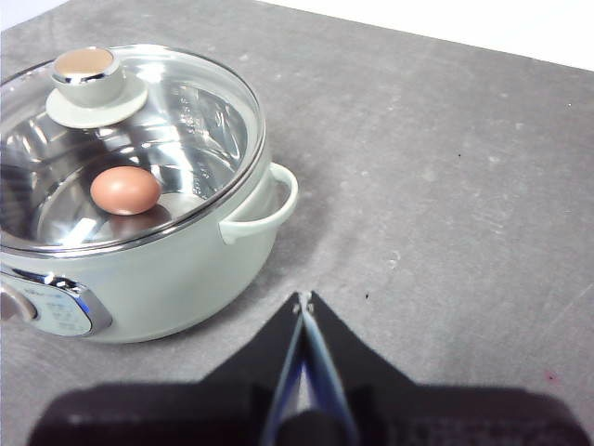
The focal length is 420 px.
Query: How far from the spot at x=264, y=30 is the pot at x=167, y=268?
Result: approx. 584 millimeters
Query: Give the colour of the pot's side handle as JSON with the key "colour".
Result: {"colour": "white"}
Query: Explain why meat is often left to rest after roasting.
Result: Resting lets the juices settle back through the meat, so less runs out when it is carved.
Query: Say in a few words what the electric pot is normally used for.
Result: Heating and cooking food
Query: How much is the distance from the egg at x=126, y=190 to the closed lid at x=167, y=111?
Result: approx. 97 millimeters
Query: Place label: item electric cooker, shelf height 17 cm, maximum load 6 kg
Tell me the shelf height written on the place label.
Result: The shelf height on the label is 17 cm.
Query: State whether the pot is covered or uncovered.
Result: Covered with its lid
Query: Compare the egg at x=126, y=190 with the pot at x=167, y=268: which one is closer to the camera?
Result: the pot
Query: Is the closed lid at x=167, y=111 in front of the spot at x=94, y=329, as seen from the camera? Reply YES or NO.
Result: NO
